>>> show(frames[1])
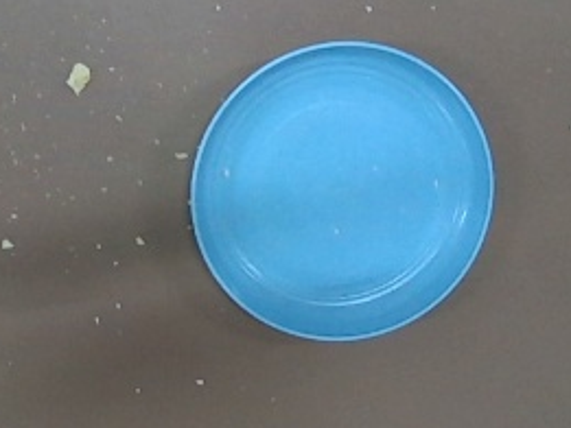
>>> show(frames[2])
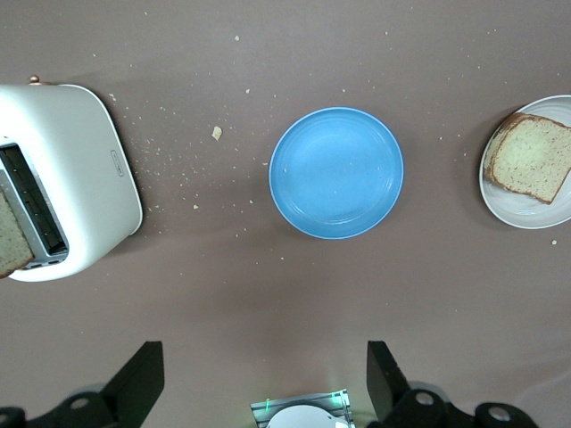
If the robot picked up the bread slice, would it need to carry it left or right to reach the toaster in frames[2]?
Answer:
left
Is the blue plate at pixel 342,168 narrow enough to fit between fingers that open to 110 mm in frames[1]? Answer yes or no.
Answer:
no
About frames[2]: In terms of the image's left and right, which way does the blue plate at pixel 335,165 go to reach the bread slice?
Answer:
right
